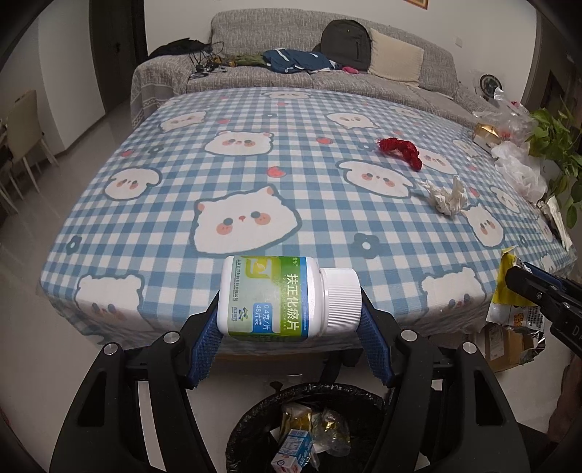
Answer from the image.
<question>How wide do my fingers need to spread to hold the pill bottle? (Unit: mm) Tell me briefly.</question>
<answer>Best guess: 39 millimetres.</answer>
